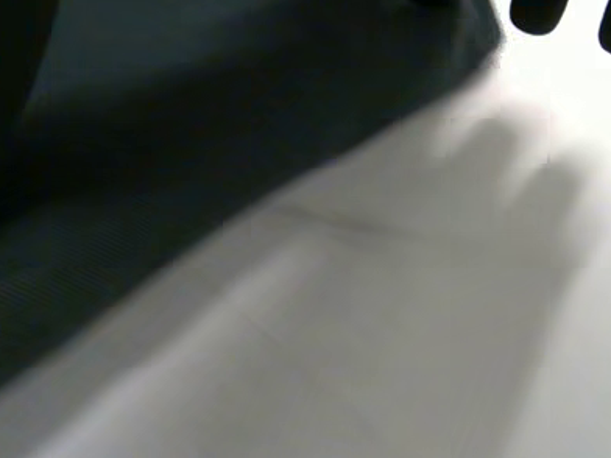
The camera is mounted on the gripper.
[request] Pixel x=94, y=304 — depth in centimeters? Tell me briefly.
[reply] Looks like 12.4 centimetres.
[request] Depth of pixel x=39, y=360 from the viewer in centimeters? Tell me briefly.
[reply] Approximately 11.4 centimetres.
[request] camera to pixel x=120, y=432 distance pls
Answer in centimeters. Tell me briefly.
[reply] 10.8 centimetres.
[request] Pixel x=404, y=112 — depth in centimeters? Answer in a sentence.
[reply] It's roughly 19.5 centimetres from the lens.
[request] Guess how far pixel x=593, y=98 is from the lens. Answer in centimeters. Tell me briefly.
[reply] Depth: 23.2 centimetres.
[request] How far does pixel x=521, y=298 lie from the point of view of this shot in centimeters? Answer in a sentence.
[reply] It's roughly 15.1 centimetres from the lens.
